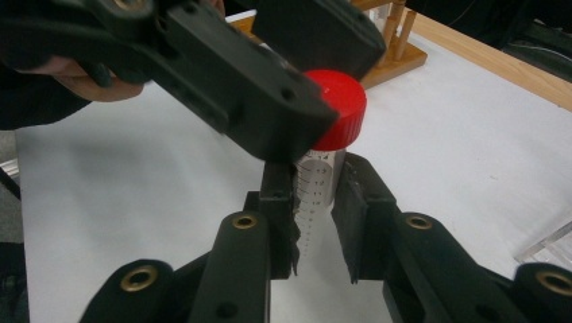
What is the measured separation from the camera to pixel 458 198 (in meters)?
0.244

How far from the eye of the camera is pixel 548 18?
1.640 meters

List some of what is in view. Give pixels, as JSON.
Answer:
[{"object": "red-capped tube", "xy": [323, 158]}]

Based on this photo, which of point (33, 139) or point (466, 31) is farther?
point (466, 31)

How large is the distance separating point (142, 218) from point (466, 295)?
9.28 inches

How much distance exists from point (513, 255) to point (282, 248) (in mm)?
221

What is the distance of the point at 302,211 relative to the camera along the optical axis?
0.097m

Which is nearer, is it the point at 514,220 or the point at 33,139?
the point at 514,220

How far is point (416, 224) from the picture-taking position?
7.1 centimetres

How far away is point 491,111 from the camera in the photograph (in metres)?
0.314

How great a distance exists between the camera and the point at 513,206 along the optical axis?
23.9cm

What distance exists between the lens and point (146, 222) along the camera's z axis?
0.230m

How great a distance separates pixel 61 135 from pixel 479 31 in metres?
1.653

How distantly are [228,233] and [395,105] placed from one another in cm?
29.8

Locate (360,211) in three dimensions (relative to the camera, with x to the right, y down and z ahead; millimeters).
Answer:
(19, 13, 74)

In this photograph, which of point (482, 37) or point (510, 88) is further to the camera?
point (482, 37)

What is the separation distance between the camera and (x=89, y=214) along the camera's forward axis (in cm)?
23.5

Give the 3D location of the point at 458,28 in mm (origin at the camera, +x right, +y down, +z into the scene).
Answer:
(794, -610, 1340)
